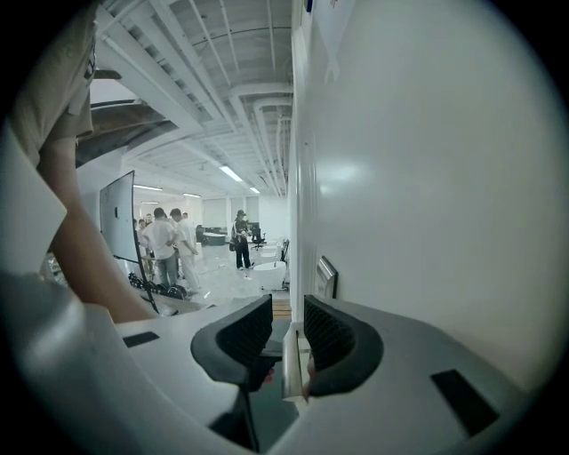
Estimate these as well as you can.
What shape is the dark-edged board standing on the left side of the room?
Rectangular
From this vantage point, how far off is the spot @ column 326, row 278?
17.6 cm.
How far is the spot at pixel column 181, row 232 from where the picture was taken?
203.5 cm.
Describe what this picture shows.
A wide, round-edged view past two black gripper fingers shows a bright white room with people standing in the background, pipes along the ceiling, a pale surface on the right and someone's arm close by on the left.
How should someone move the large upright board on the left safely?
Hold it steady by both sides and keep it upright
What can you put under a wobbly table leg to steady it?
A folded piece of cardboard
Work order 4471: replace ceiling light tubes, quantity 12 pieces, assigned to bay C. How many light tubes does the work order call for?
12 pieces
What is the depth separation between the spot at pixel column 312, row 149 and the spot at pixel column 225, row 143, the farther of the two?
177.0 cm.
